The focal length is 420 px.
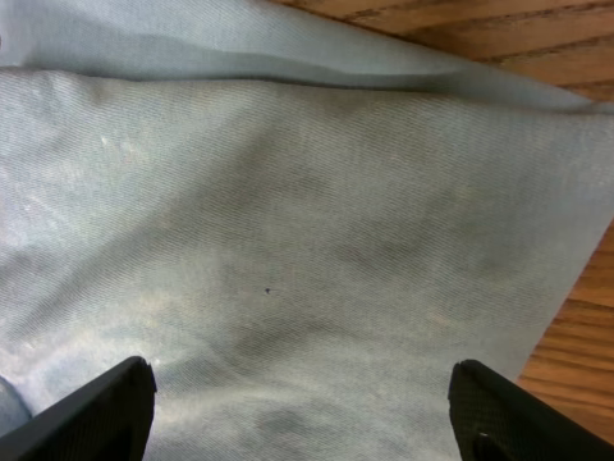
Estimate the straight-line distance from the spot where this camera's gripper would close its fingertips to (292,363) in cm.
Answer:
6.8

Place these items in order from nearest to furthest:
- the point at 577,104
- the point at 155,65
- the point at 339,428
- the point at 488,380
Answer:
the point at 488,380 < the point at 577,104 < the point at 155,65 < the point at 339,428

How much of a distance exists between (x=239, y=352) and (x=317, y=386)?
0.111ft

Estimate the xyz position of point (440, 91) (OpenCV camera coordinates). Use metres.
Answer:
(0.039, -0.040, 0.120)

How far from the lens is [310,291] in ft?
0.483

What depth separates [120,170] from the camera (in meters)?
0.138

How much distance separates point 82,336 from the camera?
0.169m

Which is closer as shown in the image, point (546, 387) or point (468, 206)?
point (468, 206)

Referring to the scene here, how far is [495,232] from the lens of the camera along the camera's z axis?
0.423ft

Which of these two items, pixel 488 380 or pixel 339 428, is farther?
pixel 339 428

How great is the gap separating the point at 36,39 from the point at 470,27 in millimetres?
142

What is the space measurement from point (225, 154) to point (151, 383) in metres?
0.070

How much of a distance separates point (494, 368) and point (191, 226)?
0.396ft

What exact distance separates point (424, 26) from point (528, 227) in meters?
0.067

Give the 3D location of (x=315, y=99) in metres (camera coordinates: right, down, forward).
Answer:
(0.002, -0.039, 0.123)

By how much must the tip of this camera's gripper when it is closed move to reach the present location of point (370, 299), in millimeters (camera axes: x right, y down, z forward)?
(24, -11, 49)

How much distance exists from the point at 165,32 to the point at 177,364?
124 millimetres

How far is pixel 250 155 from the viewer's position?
0.130 metres

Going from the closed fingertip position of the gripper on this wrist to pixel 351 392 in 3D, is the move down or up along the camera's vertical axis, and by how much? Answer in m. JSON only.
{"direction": "down", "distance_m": 0.030}

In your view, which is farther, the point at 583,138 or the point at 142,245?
the point at 142,245

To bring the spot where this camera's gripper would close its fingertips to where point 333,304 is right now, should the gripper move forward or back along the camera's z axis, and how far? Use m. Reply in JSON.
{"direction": "forward", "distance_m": 0.053}

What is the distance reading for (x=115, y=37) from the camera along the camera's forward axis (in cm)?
13.5

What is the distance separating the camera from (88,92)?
0.423 feet

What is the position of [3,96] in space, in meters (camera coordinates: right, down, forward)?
(-0.097, -0.043, 0.130)

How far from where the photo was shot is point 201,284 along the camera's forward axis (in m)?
0.151

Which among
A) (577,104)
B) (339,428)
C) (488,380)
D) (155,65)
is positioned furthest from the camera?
(339,428)

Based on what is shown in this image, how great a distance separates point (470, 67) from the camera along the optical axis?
0.116 m
